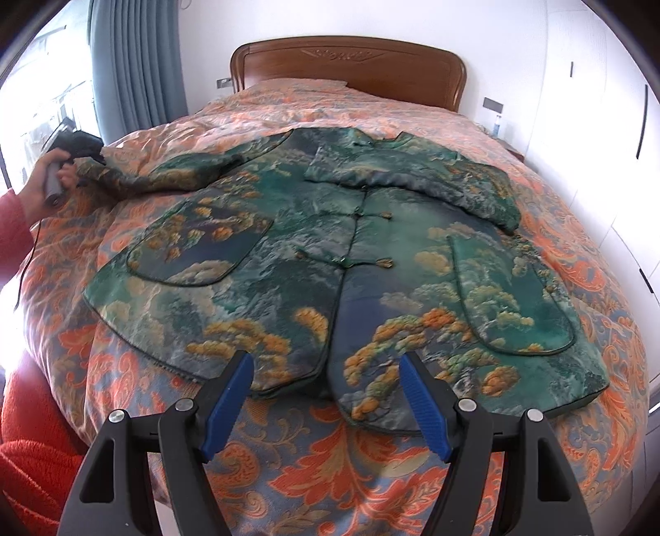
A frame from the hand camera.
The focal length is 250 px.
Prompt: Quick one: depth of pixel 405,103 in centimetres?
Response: approx. 128.4 centimetres

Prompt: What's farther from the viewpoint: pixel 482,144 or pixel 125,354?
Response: pixel 482,144

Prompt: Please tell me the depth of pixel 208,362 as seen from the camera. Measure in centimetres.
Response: approx. 15.7 centimetres

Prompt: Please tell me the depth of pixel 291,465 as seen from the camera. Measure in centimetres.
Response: approx. 14.4 centimetres

